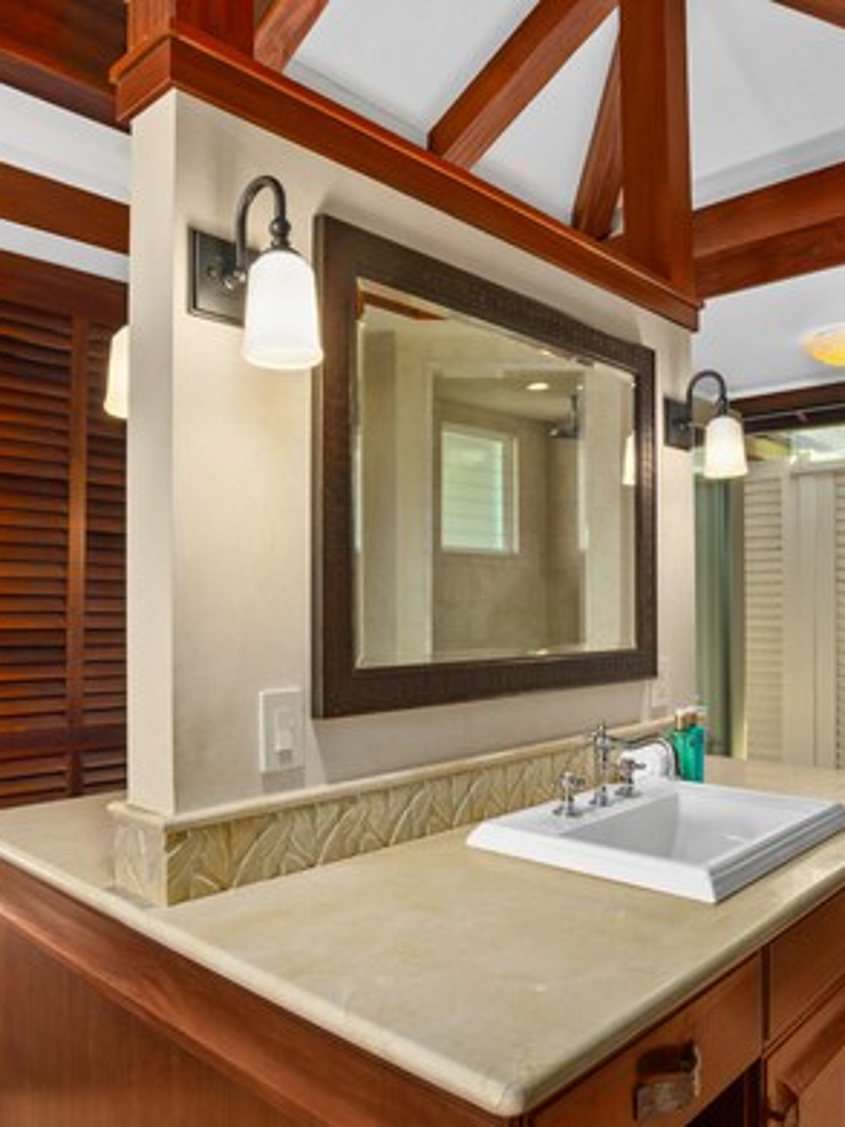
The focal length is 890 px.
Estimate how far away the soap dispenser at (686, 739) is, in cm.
202.5
